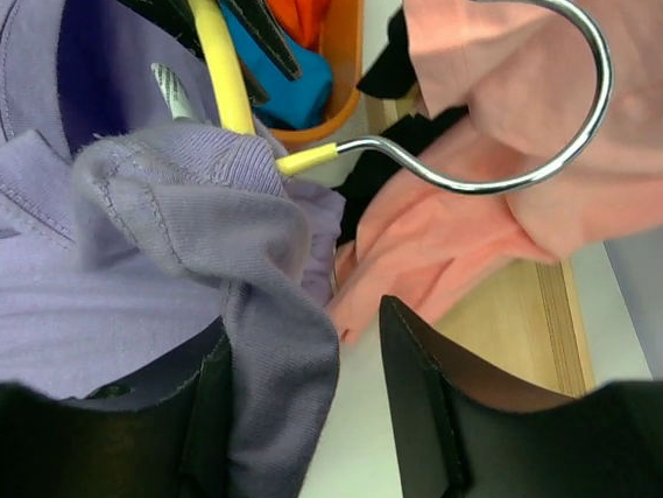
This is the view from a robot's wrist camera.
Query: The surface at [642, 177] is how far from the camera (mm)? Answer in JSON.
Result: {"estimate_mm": 417}
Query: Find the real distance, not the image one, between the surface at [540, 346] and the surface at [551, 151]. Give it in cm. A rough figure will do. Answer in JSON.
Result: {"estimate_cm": 38}
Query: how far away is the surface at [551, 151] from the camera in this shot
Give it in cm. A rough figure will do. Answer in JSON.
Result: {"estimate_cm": 33}
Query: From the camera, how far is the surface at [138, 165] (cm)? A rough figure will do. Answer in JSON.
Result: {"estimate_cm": 10}
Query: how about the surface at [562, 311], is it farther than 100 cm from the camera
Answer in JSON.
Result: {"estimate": false}
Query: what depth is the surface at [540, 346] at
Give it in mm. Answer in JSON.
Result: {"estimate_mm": 630}
